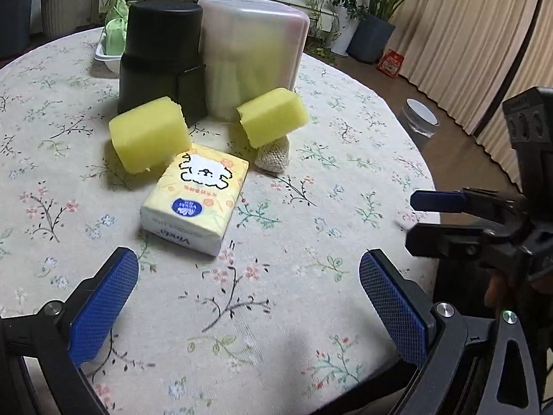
Camera distance of the black container near (160, 61)?
Answer:
21.1 centimetres
teleop here, will the tissue pack near (189, 205) fit between the pads at 3 centimetres open?
Answer:
no
At what distance from the camera does the tissue pack near (189, 205) appear?
Answer:
16.0 centimetres
